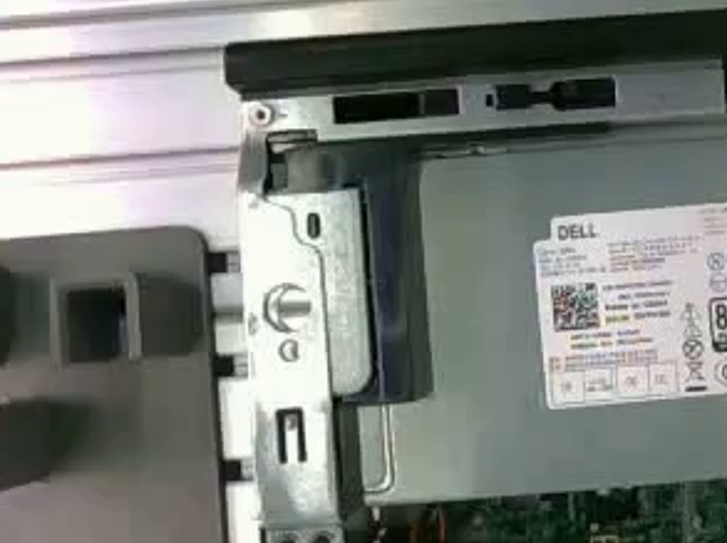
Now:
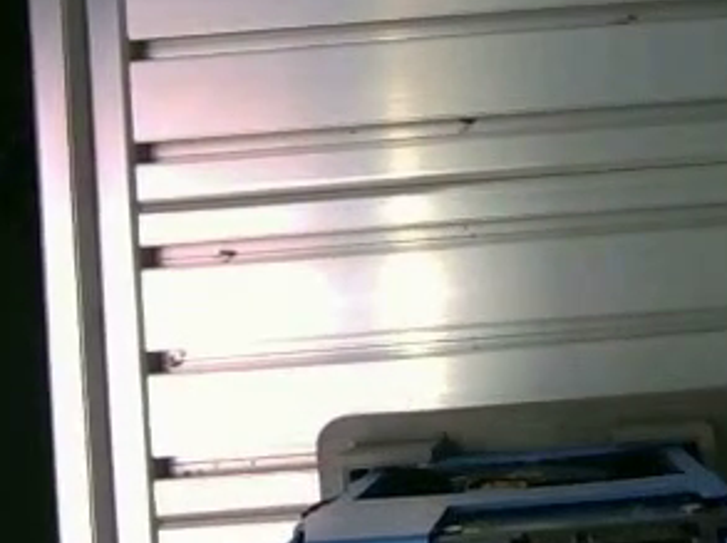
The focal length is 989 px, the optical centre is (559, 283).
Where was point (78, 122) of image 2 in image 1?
out of view
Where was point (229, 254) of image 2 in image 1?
out of view
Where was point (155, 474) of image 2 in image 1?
out of view
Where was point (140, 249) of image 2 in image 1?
out of view
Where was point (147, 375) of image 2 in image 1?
out of view
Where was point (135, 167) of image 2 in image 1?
out of view
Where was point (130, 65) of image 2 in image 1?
out of view
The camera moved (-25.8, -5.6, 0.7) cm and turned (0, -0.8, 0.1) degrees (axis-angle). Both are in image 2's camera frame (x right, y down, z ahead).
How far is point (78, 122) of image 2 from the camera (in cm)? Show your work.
Same point in image 1: out of view, so can't triangulate
Estimated depth: about 37.6 cm
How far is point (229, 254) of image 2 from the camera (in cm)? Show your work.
Same point in image 1: out of view, so can't triangulate
Estimated depth: about 37.7 cm
